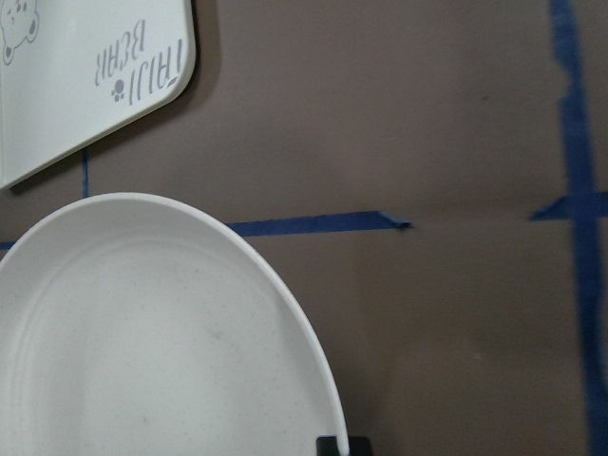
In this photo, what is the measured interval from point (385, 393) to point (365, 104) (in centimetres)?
15.0

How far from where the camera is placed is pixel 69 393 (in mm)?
231

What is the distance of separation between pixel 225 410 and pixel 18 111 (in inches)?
18.40

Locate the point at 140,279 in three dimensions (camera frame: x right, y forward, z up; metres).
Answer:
(-0.079, 0.209, -0.025)

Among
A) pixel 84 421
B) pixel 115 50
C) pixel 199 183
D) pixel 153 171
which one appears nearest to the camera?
pixel 84 421

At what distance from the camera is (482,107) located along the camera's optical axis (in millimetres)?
196

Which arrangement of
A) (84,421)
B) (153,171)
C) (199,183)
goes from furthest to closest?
(153,171) > (199,183) > (84,421)

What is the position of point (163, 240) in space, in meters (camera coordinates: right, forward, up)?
(-0.064, 0.198, -0.006)

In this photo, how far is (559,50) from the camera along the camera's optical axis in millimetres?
178

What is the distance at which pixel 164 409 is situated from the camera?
0.688 feet

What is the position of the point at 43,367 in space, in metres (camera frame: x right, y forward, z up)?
(-0.139, 0.232, -0.075)

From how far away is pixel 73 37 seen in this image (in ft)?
1.370

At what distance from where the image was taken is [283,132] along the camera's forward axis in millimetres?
265

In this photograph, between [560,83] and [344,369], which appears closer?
[560,83]

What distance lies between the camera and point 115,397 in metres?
0.221

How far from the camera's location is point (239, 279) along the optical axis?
0.186m

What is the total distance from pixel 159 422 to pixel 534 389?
17.0 cm

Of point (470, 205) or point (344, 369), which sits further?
point (344, 369)

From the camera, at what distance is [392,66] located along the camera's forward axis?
8.76 inches

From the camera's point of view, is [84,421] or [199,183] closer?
[84,421]

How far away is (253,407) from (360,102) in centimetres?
15.9

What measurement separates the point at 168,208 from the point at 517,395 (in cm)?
16.8

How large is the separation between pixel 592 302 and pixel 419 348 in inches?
3.01
